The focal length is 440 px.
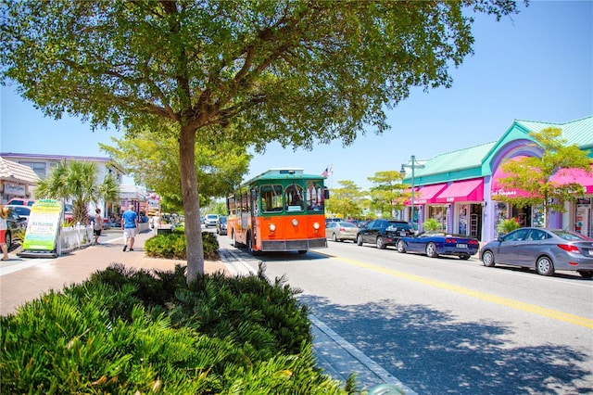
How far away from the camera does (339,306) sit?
892 cm

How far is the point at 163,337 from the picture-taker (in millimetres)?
2654

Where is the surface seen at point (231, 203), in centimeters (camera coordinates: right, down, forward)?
(-379, 35, 2548)

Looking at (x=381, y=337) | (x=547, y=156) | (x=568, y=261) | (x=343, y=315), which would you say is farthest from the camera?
(x=547, y=156)

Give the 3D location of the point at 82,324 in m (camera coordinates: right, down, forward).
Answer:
(-1.20, 0.71, 2.46)

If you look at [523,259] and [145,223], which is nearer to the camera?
[523,259]

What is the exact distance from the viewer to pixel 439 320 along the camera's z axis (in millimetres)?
7824

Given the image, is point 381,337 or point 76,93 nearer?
point 76,93

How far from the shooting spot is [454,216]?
3419cm

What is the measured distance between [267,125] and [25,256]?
11.9 m

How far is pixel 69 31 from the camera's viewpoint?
4773 mm

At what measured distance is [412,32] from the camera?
4.81m

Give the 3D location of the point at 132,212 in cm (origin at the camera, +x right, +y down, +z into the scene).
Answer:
(-667, 62, 1792)

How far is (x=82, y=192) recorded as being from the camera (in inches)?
915

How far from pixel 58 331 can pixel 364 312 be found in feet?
22.1

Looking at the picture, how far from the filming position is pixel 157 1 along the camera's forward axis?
4.22m

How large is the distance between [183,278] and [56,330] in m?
2.94

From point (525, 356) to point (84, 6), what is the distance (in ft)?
22.6

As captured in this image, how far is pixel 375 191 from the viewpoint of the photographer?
133 ft

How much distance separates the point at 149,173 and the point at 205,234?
12.7 feet

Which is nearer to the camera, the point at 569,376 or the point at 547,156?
the point at 569,376

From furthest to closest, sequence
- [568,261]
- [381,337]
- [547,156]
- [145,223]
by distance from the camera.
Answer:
[145,223], [547,156], [568,261], [381,337]

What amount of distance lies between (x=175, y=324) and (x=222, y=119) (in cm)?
385
